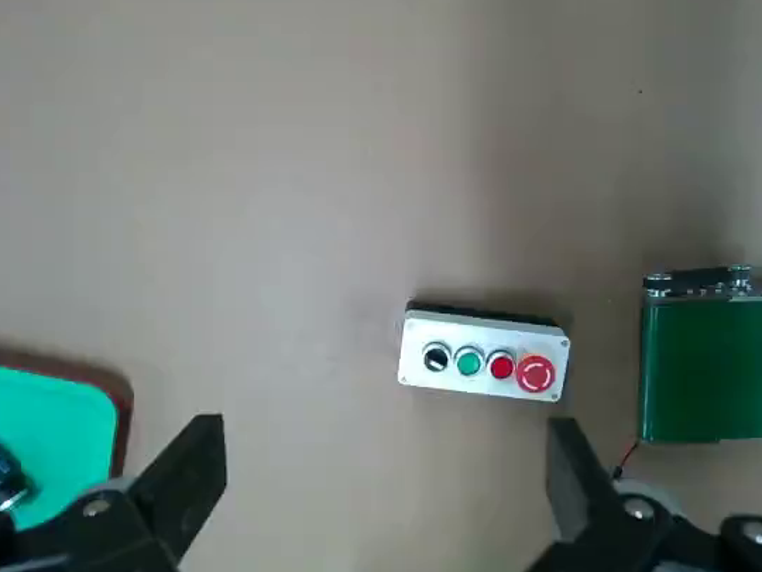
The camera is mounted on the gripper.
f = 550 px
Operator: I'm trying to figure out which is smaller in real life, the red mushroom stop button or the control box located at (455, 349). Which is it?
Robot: the red mushroom stop button
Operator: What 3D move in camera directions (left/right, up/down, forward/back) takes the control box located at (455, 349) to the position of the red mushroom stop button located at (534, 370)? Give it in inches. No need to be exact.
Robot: right by 3 inches; down by 1 inch; back by 1 inch
